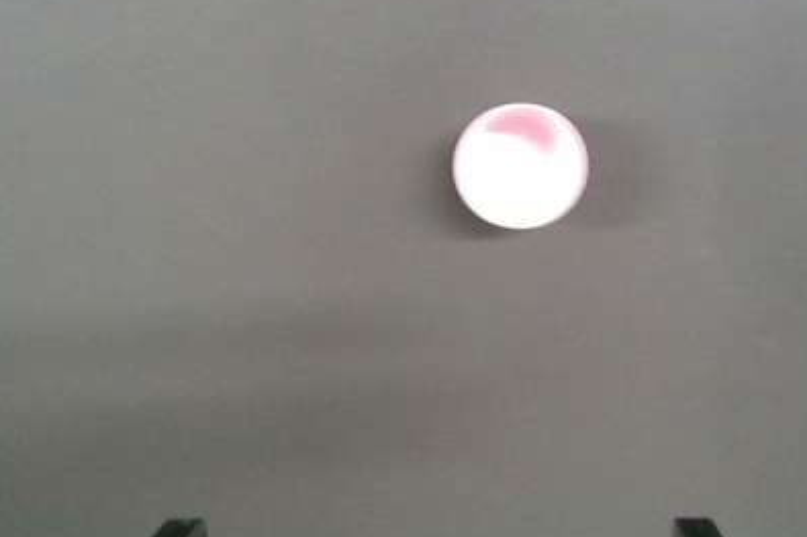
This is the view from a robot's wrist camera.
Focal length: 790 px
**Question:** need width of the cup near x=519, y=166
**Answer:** 0.092 m

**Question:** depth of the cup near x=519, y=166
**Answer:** 0.547 m

